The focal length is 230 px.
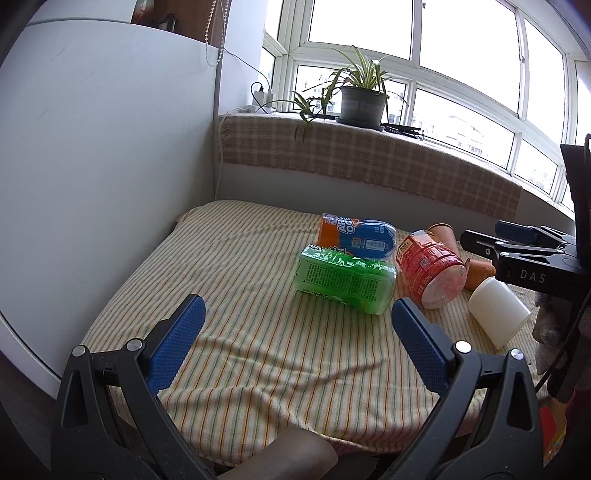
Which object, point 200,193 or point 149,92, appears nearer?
point 149,92

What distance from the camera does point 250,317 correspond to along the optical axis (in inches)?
9.72

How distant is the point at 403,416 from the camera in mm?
147

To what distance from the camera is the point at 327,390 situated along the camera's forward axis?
17.9 cm

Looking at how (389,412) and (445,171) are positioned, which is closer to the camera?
(389,412)

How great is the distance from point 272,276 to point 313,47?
1.252m

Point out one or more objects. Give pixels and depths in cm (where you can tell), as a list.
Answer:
- white cup [497,310]
- green cup [344,281]: 25.0 cm

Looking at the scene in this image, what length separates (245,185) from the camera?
59.9 centimetres

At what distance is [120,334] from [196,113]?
47.7 centimetres

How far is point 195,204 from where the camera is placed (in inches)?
21.35

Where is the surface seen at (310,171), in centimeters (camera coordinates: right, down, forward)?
(3.6, -15.8, 55.5)

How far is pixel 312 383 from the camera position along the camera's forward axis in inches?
7.14

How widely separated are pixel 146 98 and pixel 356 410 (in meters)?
0.522

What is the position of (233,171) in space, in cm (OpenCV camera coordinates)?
(-16.9, -17.2, 58.4)

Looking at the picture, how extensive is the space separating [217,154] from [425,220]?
59.5 centimetres

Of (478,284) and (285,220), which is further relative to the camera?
(285,220)

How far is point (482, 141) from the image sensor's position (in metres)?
1.015

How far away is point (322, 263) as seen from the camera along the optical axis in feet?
0.856
